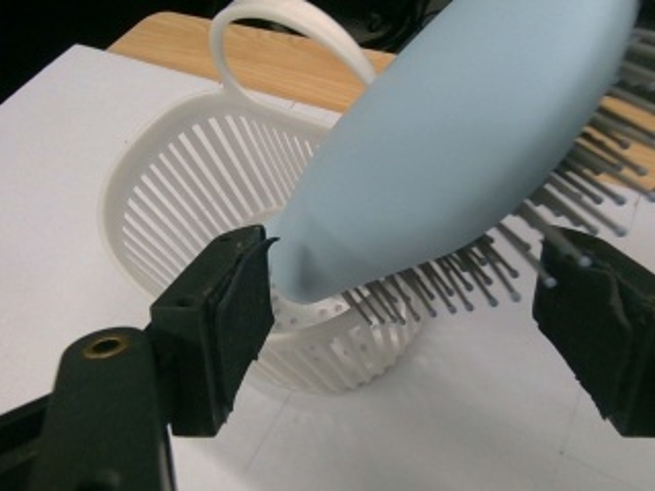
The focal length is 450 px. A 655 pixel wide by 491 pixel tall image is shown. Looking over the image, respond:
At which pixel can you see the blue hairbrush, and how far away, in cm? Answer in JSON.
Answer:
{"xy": [467, 144], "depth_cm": 7.0}

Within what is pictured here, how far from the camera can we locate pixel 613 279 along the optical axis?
0.074 metres

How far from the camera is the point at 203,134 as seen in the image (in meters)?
0.223

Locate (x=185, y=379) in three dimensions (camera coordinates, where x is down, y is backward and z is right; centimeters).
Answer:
(2.1, -7.3, -2.3)

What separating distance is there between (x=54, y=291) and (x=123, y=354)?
266 mm

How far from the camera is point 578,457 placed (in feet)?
0.573

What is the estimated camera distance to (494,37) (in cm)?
6.9

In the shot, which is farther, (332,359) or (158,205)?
(158,205)

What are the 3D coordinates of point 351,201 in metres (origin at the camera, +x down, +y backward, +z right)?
(-0.008, -0.083, 0.005)

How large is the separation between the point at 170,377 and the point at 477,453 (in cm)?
16.0

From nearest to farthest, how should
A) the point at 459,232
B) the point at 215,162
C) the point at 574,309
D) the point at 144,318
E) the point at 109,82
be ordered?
the point at 459,232
the point at 574,309
the point at 215,162
the point at 144,318
the point at 109,82

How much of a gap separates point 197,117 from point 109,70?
0.884 ft

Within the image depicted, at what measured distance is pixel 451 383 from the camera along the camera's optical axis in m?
0.203

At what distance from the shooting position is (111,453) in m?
0.050

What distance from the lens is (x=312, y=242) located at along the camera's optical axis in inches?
3.64

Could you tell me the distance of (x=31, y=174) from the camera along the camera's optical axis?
0.365 meters

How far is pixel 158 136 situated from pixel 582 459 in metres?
0.232

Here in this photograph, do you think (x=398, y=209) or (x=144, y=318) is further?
(x=144, y=318)
